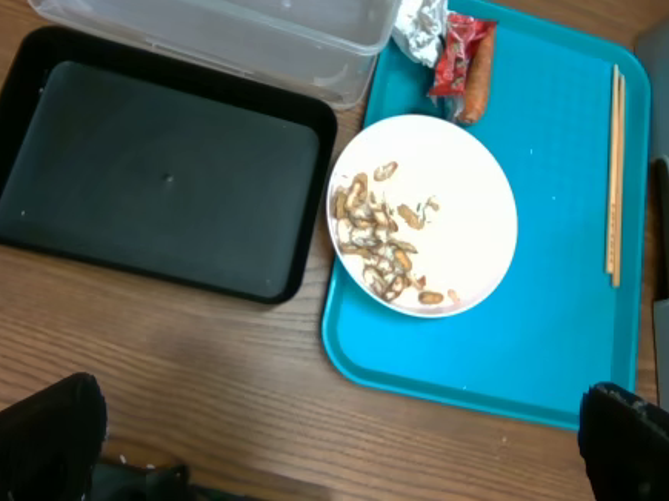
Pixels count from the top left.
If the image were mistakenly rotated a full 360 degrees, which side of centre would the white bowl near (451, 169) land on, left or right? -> Right
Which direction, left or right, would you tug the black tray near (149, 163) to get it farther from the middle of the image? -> Left
